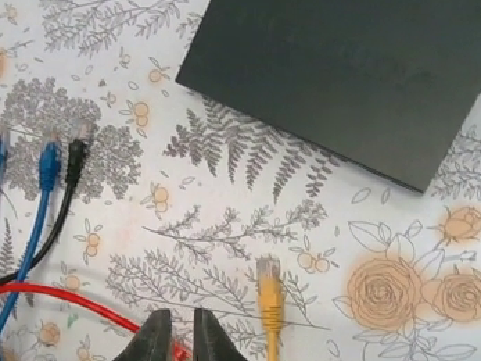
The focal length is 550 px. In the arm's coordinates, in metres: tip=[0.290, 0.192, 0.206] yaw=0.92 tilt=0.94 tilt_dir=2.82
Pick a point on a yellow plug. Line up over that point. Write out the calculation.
Yellow plug: at (270, 301)
Where the gripper would land: (318, 285)
Error right in the picture: about -0.027 m
Error up in the picture: about -0.011 m
Picture right, in the arm's axes = (cos(yaw), sin(yaw)) = (cos(0.92), sin(0.92)) = (0.606, 0.796)
Picture up, in the arm's axes = (-sin(yaw), cos(yaw)) = (-0.796, 0.606)
Move = error right * picture right + error up * picture up = -0.027 * (0.606, 0.796) + (-0.011) * (-0.796, 0.606) = (-0.008, -0.028) m
Goal = tip + move = (0.290, 0.192) + (-0.008, -0.028) = (0.282, 0.164) m
Length of the move = sqrt((-0.008)^2 + (-0.028)^2) = 0.029 m
Already lined up (within 0.02 m)? 0.029 >= 0.02, so no
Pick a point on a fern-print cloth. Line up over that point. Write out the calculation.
Fern-print cloth: at (470, 296)
Where the gripper would land: (318, 285)
Error right in the picture: about 0.082 m
Error up in the picture: about -0.004 m
Picture right, in the arm's axes = (cos(yaw), sin(yaw)) = (cos(0.92), sin(0.92)) = (0.606, 0.796)
Picture up, in the arm's axes = (-sin(yaw), cos(yaw)) = (-0.796, 0.606)
Move = error right * picture right + error up * picture up = 0.082 * (0.606, 0.796) + (-0.004) * (-0.796, 0.606) = (0.053, 0.063) m
Goal = tip + move = (0.290, 0.192) + (0.053, 0.063) = (0.343, 0.255) m
Length of the move = sqrt(0.053^2 + 0.063^2) = 0.082 m
Already lined up (within 0.02 m)? 0.082 >= 0.02, so no
